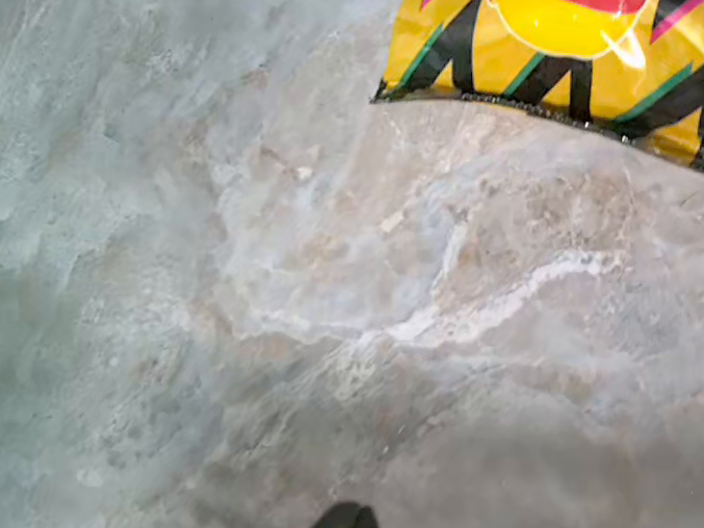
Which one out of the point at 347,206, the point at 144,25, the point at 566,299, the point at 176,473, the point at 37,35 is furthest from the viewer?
the point at 37,35

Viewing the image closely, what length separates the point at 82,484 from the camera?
0.361 m

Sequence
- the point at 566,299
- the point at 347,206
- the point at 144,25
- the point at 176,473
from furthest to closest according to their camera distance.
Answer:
1. the point at 144,25
2. the point at 176,473
3. the point at 347,206
4. the point at 566,299

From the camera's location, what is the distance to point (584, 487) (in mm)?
210

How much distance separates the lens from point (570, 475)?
0.699ft

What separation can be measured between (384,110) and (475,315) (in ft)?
0.289

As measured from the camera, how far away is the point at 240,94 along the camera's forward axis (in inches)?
13.35

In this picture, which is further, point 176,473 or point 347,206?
point 176,473

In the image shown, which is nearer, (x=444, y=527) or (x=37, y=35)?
(x=444, y=527)

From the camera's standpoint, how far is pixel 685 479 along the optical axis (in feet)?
0.622

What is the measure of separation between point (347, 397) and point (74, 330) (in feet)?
0.526

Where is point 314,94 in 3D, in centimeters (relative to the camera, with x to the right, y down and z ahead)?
(-1.4, -6.7, 31.0)

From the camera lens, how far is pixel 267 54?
0.333 metres

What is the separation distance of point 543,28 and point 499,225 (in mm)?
79

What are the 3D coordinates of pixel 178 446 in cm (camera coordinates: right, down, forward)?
(-6.0, 6.3, 32.6)

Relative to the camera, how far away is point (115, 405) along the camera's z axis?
35.5 centimetres

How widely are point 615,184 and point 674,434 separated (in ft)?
0.240

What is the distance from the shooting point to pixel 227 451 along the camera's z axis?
1.012 ft

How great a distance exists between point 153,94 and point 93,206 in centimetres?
5.6

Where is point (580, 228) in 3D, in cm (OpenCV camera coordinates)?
(7.2, -0.9, 22.0)

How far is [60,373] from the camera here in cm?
38.4

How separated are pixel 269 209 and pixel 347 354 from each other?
7.1 cm

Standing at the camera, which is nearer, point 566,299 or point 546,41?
point 546,41
